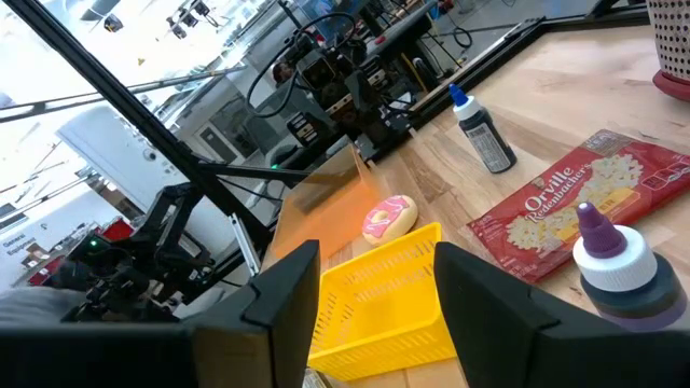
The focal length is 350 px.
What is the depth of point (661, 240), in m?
0.24
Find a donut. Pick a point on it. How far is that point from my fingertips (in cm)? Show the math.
Where the fingertips would meet: at (379, 254), depth ≈ 10.9 cm
Donut: at (391, 217), depth ≈ 45.7 cm
Ahead = object depth - fingertip depth = 45.7 - 10.9 = 34.8 cm
Right of the fingertips ≈ 5.0 cm
Down from the fingertips ≈ 1.0 cm
Straight-line distance = √(ahead² + right² + down²) = √(34.8² + 5.0² + 1.0²) = 35.2 cm
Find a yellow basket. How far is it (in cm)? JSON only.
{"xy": [405, 337], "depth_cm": 26.5}
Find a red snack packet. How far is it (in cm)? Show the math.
Pixel: (621, 172)
Opposite edges: (494, 255), (661, 147)
Apparent size = √((661 - 494)² + (255 - 147)²) = 199 px
Actual size ≈ 15.5 cm
Distance from the camera = focal length × actual size / apparent size = 350 × 15.5 / 199 = 27.3 cm
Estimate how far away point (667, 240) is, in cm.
23.6
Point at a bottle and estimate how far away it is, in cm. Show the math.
Pixel: (494, 151)
Opposite edges: (451, 85), (507, 170)
Apparent size = √((507 - 451)² + (170 - 85)²) = 102 px
Actual size ≈ 12.1 cm
Distance from the camera = focal length × actual size / apparent size = 350 × 12.1 / 102 = 41.5 cm
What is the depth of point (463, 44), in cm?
313.0
